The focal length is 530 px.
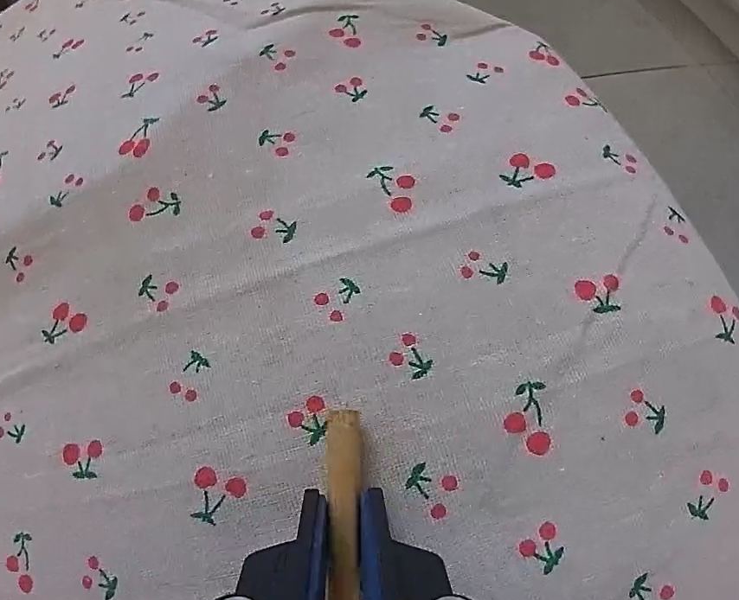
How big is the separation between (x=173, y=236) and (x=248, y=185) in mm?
28

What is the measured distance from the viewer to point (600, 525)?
0.366 feet

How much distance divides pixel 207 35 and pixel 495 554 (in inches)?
8.07

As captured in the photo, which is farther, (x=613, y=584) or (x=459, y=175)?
(x=459, y=175)

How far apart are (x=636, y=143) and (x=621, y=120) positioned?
0.106 ft

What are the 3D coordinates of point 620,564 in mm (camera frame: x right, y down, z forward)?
(62, 61, 107)

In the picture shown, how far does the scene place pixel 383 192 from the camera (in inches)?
6.14

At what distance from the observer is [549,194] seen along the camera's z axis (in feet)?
0.497

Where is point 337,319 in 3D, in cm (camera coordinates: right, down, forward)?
(-0.8, 0.5, 14.0)

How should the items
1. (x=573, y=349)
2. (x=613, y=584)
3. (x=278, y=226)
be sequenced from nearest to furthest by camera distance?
(x=613, y=584) → (x=573, y=349) → (x=278, y=226)

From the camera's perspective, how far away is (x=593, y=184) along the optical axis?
0.499ft

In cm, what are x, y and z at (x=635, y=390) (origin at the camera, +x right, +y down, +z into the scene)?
(6.9, 2.1, 12.5)

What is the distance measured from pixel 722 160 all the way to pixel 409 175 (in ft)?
1.614

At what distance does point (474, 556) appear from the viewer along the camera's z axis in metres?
0.112

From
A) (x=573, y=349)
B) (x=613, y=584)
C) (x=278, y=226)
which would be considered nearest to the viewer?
(x=613, y=584)

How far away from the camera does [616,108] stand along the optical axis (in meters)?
0.501

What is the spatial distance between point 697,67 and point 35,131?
0.685 meters

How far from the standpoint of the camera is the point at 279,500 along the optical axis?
0.121 metres

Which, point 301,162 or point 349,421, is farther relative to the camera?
point 301,162

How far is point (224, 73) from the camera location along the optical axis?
0.575ft

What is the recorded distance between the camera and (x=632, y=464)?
0.117 meters

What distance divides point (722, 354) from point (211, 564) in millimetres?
148
